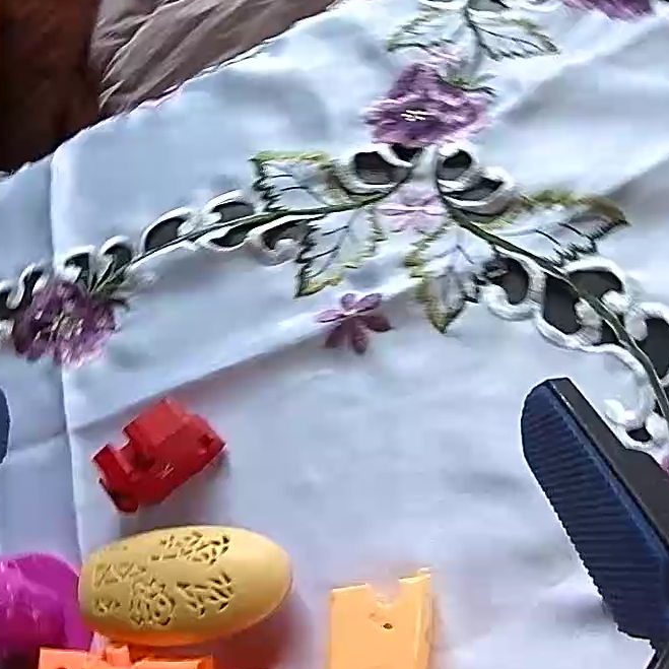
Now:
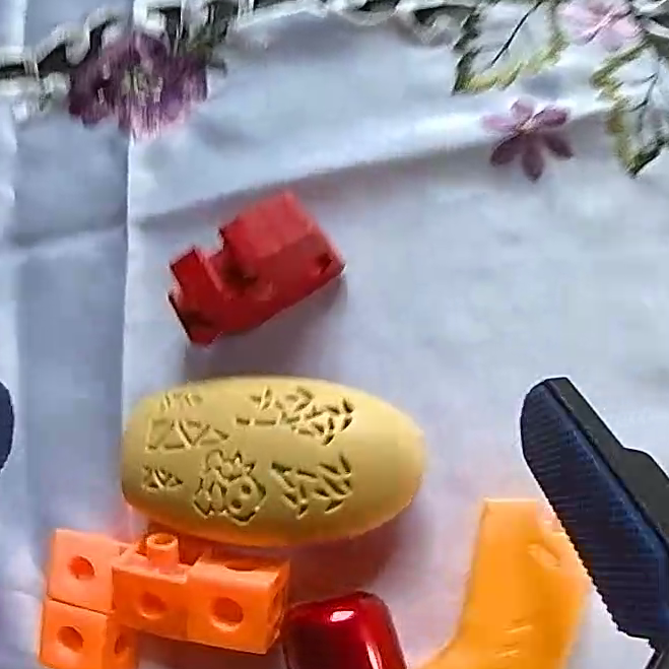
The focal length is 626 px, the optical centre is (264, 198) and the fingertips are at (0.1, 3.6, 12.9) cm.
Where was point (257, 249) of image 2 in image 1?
[152, 437]
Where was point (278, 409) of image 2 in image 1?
[178, 547]
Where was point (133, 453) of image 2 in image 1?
[86, 591]
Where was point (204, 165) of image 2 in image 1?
[118, 383]
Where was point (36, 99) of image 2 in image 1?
out of view
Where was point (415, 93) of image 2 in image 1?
[267, 304]
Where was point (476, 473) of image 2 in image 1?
[336, 576]
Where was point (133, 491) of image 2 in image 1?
[89, 618]
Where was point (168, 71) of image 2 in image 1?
[84, 311]
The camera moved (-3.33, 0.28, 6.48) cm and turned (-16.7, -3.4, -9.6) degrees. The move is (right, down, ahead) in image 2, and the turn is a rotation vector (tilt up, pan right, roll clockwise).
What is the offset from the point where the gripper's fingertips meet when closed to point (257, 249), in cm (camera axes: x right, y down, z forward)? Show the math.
In image 1: (152, 437)
Lens distortion: too large to triangulate
Depth by eye: about 15.2 cm
Right of the camera = (x - centre x) * depth / focal length = (257 - 264) * 15.2 / 626 = -0.2 cm
Down from the camera = (y - centre y) * depth / focal length = (249 - 198) * 15.2 / 626 = 1.2 cm
From the fingertips = (right, down, depth) - fingertips = (-0.2, 1.2, 15.2) - (0.1, 3.6, 12.9) = (-0.3, -2.4, 2.3) cm
Would closing now pinch that exact spot? no
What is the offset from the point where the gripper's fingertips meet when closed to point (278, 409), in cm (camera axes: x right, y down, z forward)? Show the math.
In image 1: (178, 547)
Lens distortion: too large to triangulate
Depth by eye: about 13.7 cm
Right of the camera: about 0.3 cm
Down from the camera: about 4.8 cm
From the fingertips = (right, down, depth) - fingertips = (0.3, 4.8, 13.7) - (0.1, 3.6, 12.9) = (0.2, 1.2, 0.8) cm
Would closing now pinch that exact spot? maybe
